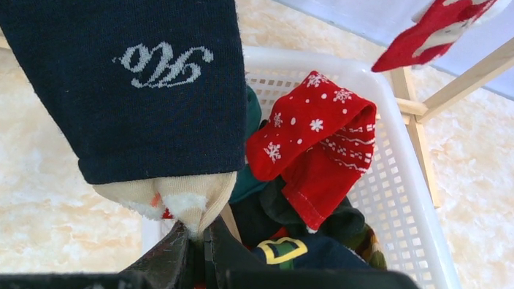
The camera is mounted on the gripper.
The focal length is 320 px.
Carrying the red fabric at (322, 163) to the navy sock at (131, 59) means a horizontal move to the left in the frame.
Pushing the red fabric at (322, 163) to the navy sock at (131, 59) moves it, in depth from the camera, closer
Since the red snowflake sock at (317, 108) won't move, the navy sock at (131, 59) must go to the right in the image to meet it.
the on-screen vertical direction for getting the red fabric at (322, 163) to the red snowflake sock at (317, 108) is up
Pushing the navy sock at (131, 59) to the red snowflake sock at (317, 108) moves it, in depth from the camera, farther
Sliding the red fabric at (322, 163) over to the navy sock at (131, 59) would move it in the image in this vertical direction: up.
